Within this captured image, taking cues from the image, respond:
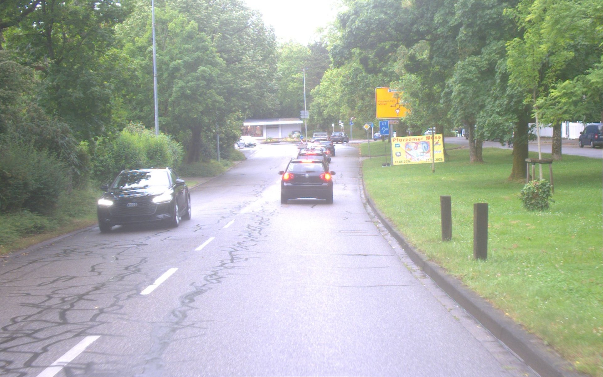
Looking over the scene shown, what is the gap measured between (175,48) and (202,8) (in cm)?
881

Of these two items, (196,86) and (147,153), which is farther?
(196,86)

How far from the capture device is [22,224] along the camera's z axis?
2274cm

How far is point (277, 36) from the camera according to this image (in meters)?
65.0

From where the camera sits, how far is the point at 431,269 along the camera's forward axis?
1518 centimetres

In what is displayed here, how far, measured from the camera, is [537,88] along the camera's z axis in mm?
31510

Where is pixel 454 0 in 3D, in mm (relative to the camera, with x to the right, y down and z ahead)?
(5888, -6934, 40798)

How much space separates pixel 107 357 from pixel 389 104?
62.1 m

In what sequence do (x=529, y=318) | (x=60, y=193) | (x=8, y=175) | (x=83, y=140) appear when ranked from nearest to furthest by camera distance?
(x=529, y=318) → (x=8, y=175) → (x=60, y=193) → (x=83, y=140)

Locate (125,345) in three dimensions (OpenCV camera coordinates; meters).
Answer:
(-1.45, 1.32, 8.94)

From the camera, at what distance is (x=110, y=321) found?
10.3 meters

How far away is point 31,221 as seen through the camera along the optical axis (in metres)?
23.2

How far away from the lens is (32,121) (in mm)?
27814

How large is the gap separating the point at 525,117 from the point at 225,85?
29.5 metres

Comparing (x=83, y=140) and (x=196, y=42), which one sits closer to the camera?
(x=83, y=140)

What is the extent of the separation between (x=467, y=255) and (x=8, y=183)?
42.4 feet

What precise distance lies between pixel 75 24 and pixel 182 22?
23046 mm

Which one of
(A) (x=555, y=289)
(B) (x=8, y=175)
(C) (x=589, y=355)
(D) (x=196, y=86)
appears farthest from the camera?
(D) (x=196, y=86)

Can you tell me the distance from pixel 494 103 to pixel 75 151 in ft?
49.9

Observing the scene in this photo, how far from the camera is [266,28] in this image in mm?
65124

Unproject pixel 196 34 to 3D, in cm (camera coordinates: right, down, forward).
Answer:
(-539, -776, 5603)

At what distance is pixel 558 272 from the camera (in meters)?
13.0

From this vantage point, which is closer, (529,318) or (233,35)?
(529,318)
